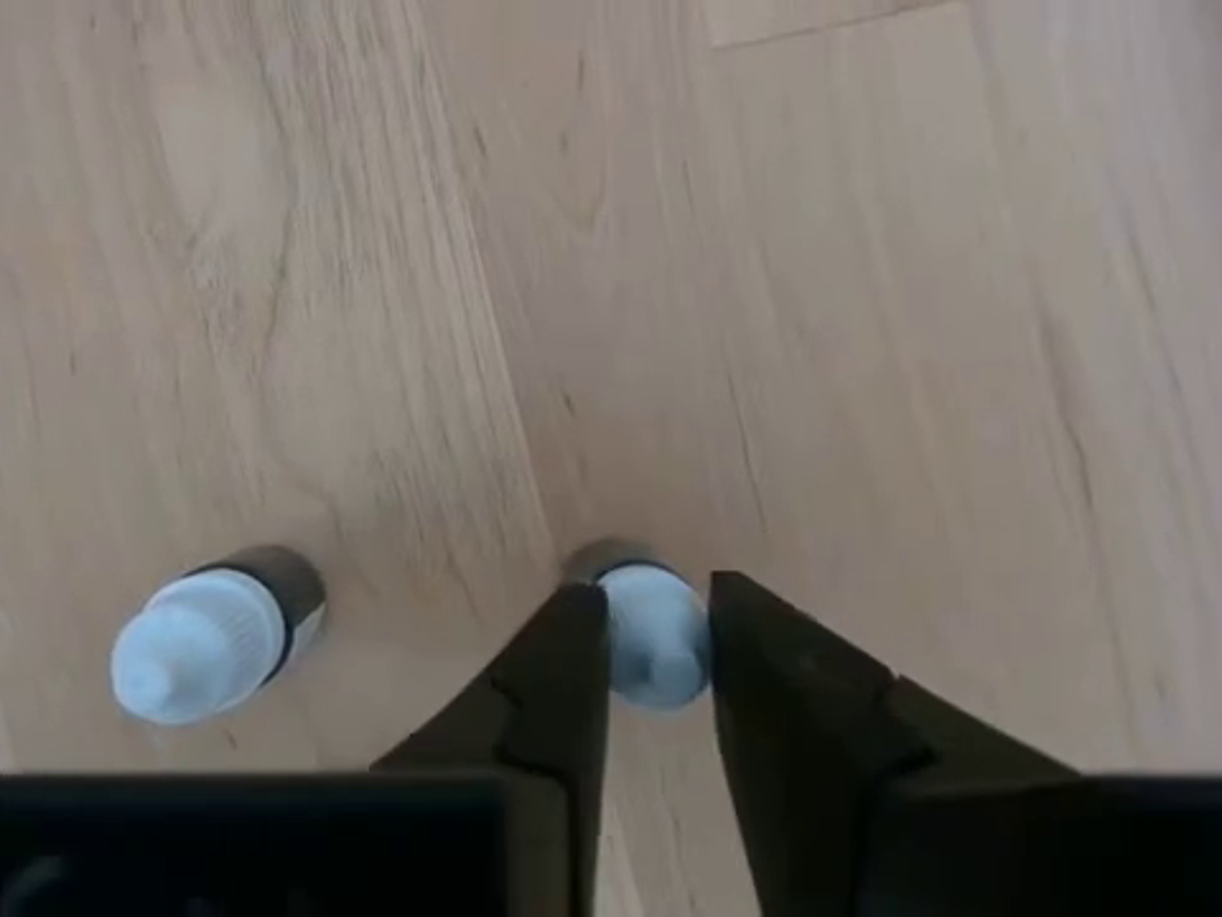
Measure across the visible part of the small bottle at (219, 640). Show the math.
True span ~ 1.6 cm
Opposite edges: (188, 577), (247, 696)
Apparent span = sqrt((247 - 188)**2 + (696 - 577)**2) = 133 px
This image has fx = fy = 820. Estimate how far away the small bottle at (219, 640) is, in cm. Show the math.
Distance from the camera = focal length * true span / apparent span = 820 * 1.6 / 133 = 9.9 cm
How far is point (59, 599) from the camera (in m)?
0.128
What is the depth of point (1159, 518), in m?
0.137
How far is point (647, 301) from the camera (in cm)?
13.4
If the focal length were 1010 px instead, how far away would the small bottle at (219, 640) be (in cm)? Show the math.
Distance from the camera = focal length * true span / apparent span = 1010 * 1.6 / 133 = 12.2 cm
